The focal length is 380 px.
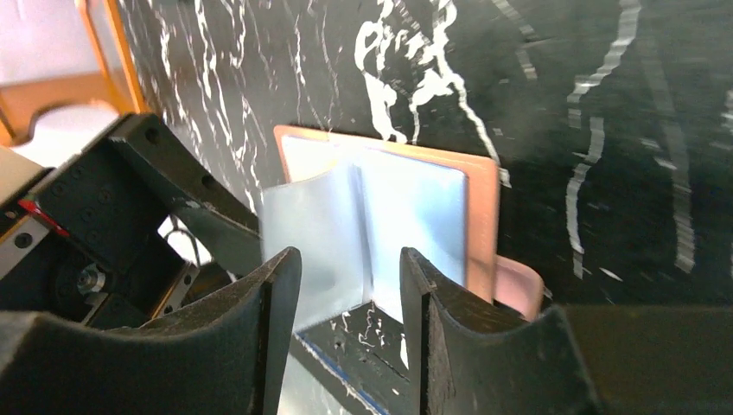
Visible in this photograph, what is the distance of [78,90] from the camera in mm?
528

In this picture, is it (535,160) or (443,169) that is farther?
(443,169)

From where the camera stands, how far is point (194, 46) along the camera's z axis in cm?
31.1

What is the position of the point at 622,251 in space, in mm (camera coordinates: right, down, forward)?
(77, 12, 113)

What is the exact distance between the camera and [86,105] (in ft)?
1.687

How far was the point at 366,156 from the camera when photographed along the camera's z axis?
182 mm

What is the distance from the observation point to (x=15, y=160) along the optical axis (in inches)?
5.96

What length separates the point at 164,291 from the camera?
20.2 centimetres

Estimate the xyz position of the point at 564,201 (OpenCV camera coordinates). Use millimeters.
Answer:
(64, -3, 121)

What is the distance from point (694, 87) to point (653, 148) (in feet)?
0.053

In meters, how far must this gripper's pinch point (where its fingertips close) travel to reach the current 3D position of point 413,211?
0.038

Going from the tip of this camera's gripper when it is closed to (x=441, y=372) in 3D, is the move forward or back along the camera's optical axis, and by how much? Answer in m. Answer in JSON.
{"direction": "back", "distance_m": 0.075}

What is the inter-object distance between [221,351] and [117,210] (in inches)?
5.22

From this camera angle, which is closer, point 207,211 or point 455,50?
point 455,50

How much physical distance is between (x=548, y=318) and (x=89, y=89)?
0.678 metres

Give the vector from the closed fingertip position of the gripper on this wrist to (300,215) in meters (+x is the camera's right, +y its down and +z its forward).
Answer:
(-0.022, -0.016, 0.020)

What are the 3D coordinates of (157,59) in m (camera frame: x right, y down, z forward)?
(-0.228, -0.166, 0.404)

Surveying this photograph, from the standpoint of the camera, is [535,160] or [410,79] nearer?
[535,160]

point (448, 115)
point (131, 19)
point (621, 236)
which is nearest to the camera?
point (621, 236)

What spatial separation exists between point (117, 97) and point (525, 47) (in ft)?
1.974

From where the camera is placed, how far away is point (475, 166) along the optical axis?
0.139 m

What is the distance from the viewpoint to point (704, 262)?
0.321ft

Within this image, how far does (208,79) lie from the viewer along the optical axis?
0.316 m

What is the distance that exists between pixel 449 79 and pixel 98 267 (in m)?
0.176

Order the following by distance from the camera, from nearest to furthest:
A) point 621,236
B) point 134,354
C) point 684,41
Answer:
point 134,354
point 684,41
point 621,236

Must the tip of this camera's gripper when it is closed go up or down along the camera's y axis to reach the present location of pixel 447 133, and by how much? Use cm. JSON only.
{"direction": "up", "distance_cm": 4.8}
